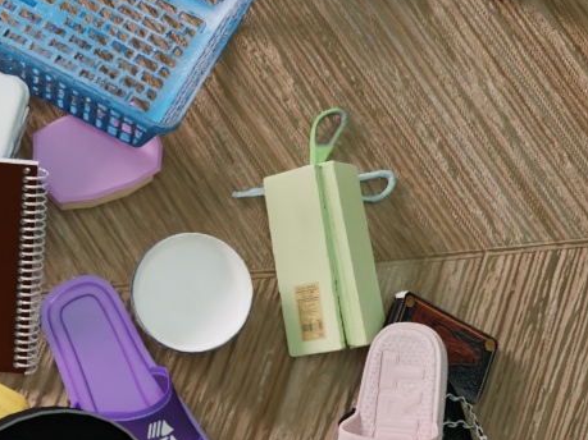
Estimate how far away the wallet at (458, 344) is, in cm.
116.5
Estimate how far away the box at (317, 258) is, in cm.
117.8
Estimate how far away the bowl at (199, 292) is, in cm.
115.0
